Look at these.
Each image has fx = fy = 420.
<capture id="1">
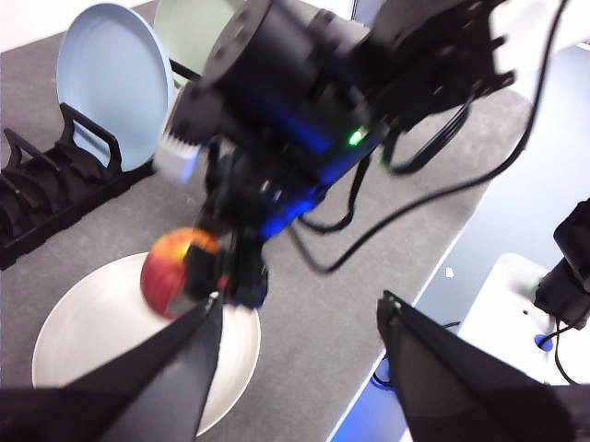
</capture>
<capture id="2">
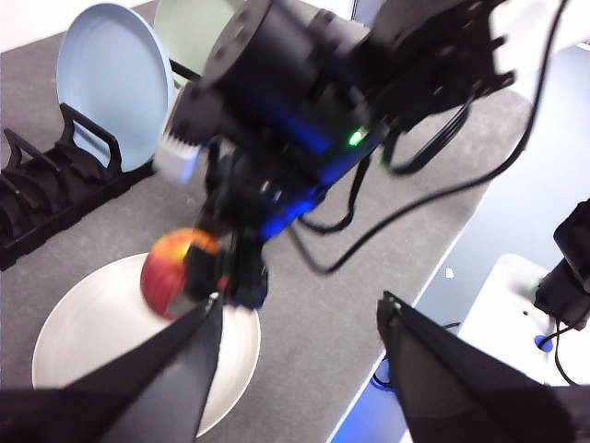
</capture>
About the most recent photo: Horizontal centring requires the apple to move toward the right.
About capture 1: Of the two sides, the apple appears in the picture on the left.
